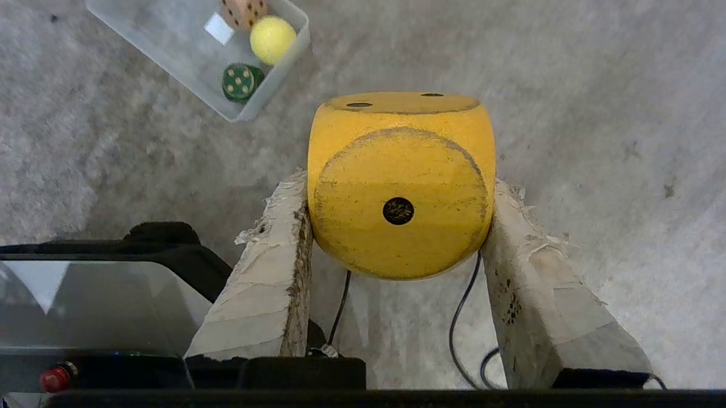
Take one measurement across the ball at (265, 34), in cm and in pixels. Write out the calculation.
Actual span ≈ 5.8 cm
Edges: (253, 25), (286, 51)
Apparent span = √((286 − 253)² + (51 − 25)²) = 42 px
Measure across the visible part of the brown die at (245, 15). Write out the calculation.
Actual span ≈ 5.9 cm
Edges: (222, 15), (264, 15)
Apparent span = 264 − 222 = 42 px
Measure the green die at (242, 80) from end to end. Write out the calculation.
Actual span ≈ 5.4 cm
Edges: (237, 102), (246, 65)
Apparent span = √((246 − 237)² + (102 − 65)²) = 38 px
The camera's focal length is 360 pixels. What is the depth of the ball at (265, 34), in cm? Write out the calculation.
Distance = focal length × actual span / apparent span = 360 × 5.8 / 42 = 49.7 cm
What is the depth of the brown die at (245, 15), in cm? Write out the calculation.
Distance = focal length × actual span / apparent span = 360 × 5.9 / 42 = 50.6 cm
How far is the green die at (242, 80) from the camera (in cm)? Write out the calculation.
Distance = focal length × actual span / apparent span = 360 × 5.4 / 38 = 51.2 cm
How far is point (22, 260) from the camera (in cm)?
34.8
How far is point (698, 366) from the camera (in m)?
0.596
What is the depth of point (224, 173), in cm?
59.1
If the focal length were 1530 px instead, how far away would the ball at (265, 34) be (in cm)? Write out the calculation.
Distance = focal length × actual span / apparent span = 1530 × 5.8 / 42 = 211.3 cm
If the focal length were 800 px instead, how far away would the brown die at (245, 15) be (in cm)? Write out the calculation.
Distance = focal length × actual span / apparent span = 800 × 5.9 / 42 = 112.4 cm
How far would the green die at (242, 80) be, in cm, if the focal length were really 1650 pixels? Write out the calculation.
Distance = focal length × actual span / apparent span = 1650 × 5.4 / 38 = 234.5 cm
